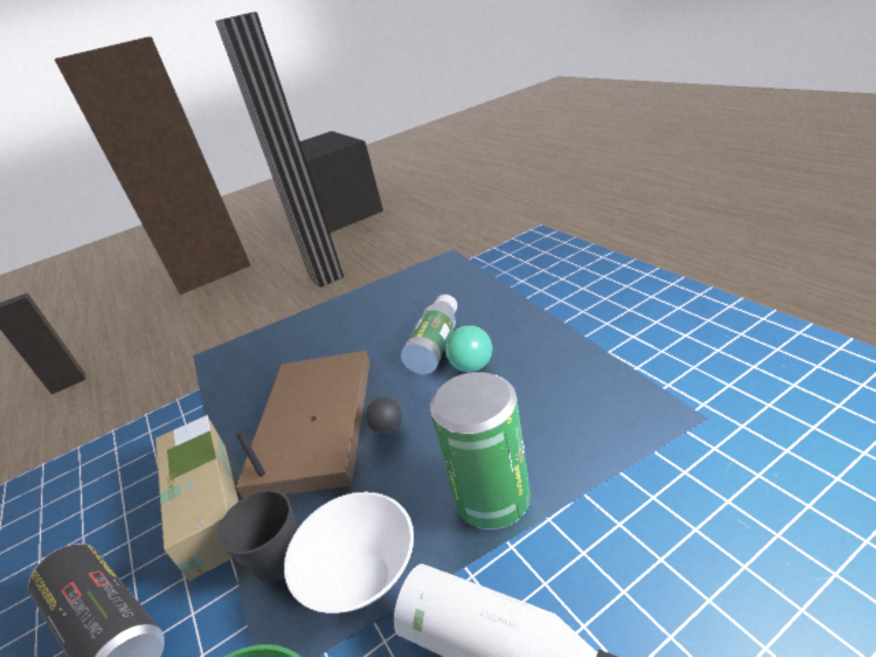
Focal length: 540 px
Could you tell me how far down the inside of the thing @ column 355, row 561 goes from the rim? approx. 4 cm
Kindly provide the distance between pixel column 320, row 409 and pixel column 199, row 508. approx. 16 cm
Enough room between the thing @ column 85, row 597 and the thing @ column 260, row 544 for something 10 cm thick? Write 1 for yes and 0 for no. 0
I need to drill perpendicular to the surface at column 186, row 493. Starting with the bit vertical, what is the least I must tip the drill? approx. 0 deg
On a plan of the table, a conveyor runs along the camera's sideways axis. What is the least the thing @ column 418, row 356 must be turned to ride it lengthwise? approx. 73 deg
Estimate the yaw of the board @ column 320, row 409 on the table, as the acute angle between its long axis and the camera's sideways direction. approx. 89 deg
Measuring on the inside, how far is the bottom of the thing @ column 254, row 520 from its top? approx. 5 cm
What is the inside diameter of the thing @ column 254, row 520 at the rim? approx. 6 cm
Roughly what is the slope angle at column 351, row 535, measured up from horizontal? approx. 56 deg
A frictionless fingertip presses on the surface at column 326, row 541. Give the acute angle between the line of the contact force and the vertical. approx. 57 deg
